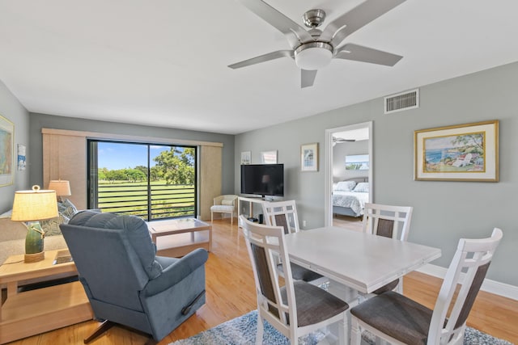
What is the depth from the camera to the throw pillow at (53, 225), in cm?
291.8
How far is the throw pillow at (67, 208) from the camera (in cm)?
341.6
